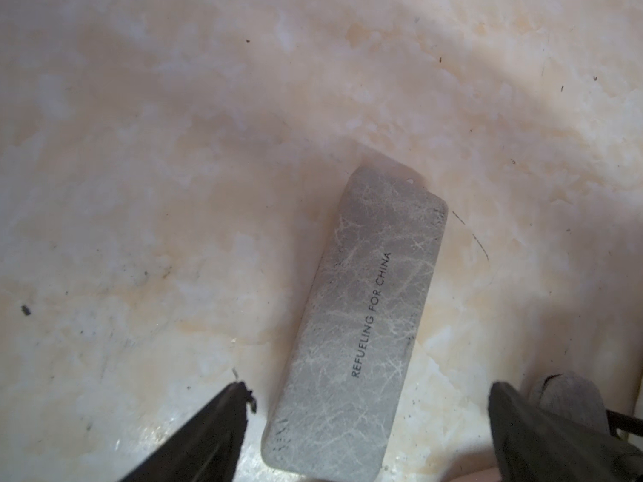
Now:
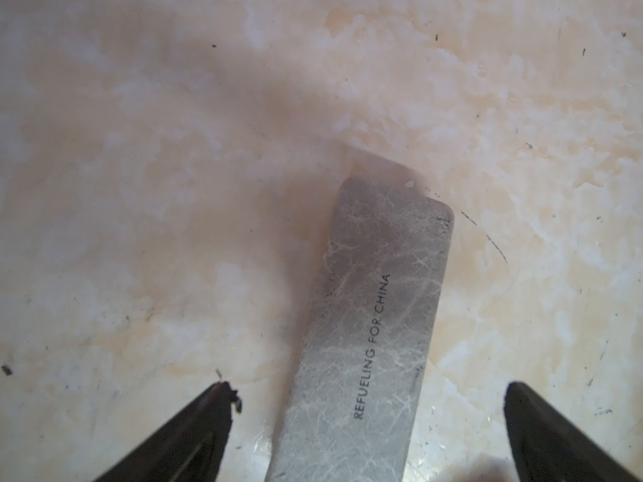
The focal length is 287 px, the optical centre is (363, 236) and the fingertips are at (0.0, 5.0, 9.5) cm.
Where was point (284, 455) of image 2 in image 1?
[288, 404]
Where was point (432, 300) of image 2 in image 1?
[425, 279]
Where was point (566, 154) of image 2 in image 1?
[543, 172]
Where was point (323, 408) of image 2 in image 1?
[325, 364]
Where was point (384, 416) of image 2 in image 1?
[378, 377]
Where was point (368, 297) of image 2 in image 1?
[371, 270]
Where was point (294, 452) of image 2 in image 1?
[296, 401]
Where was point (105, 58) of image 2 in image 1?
[149, 38]
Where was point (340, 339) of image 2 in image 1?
[344, 305]
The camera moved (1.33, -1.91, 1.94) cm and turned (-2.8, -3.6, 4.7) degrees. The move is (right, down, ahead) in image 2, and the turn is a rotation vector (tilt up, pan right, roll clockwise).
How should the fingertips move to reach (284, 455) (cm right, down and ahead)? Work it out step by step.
Same point in image 1: (288, 404)
Lens distortion: small
Corrected for the turn = (288, 404) rotated by (2.8, 3.6, -4.7) degrees = (322, 388)
Shift in y = 388 − 455 = -67 px
Pixels from centre = 388 − 236 = 152 px
Depth = (focal length × move down − pixels from centre × move ahead) / shift = (287 × (-1.91) − 152 × 1.94) / (-67) = (-548.17 − 294.88) / (-67) = -843.05 / (-67) = 12.6 cm
Right of the camera ≈ -3.5 cm
Down from the camera ≈ 9.0 cm
Offset = (right, down, depth) − fingertips = (-3.5, 9.0, 12.6) − (0.0, 5.0, 9.5) = (-3.5, 4.0, 3.1) cm
Between the fingers? no
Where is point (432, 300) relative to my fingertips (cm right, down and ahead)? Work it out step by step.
Same point in image 1: (425, 279)
Lens distortion: small
Corrected for the turn = (425, 279) rotated by (2.8, 3.6, -4.7) degrees = (447, 259)
Shift in y = 259 − 300 = -41 px
Pixels from centre = 259 − 236 = 23 px
Depth = (focal length × move down − pixels from centre × move ahead) / shift = (287 × (-1.91) − 23 × 1.94) / (-41) = (-548.17 − 44.62) / (-41) = -592.79 / (-41) = 14.5 cm
Right of the camera ≈ 3.5 cm
Down from the camera ≈ 3.0 cm
Offset = (right, down, depth) − fingertips = (3.5, 3.0, 14.5) − (0.0, 5.0, 9.5) = (3.5, -2.0, 5.0) cm
Between the fingers? no
